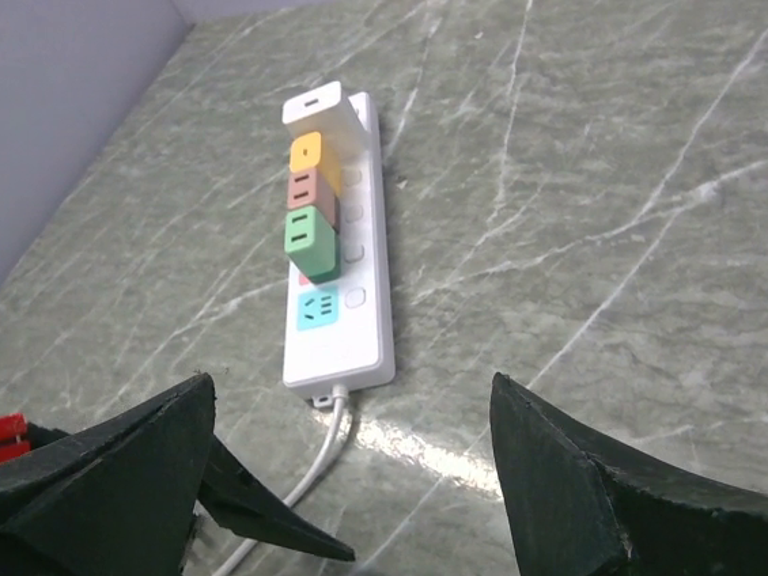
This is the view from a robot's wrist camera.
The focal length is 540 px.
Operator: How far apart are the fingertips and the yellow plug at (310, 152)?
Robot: 12.8 inches.
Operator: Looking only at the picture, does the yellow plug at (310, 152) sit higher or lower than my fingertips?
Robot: Higher.
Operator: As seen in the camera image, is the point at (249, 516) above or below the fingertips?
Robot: Below.
